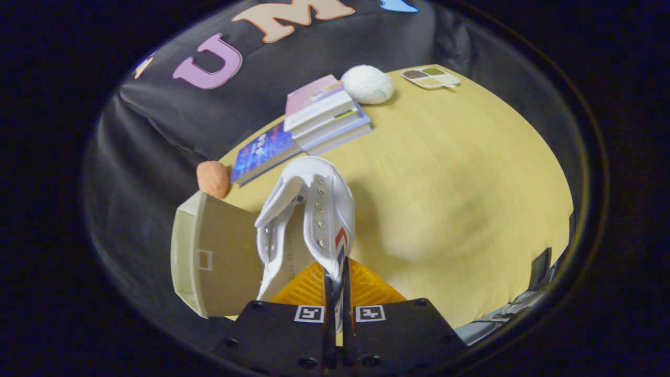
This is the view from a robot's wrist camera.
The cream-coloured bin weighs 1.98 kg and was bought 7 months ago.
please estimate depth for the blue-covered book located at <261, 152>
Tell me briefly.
About 0.454 m from the camera.
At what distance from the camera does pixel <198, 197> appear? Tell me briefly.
About 0.237 m.
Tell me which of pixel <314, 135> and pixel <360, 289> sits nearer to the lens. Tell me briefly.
The closer one is pixel <360, 289>.
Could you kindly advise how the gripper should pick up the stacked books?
Grip the stack firmly from its sides and keep it level so the books don't slide apart.
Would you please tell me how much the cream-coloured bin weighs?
The cream-coloured bin weighs 1.98 kg.
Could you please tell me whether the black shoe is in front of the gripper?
The shoe there is white.
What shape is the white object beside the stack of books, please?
Rounded, like a ball
